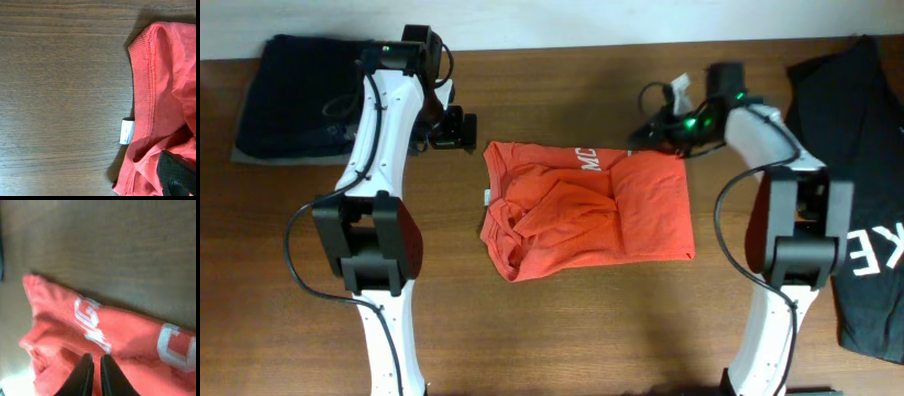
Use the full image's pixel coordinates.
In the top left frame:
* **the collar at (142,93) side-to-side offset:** 7.4 cm to the right.
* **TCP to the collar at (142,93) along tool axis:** 10.0 cm.
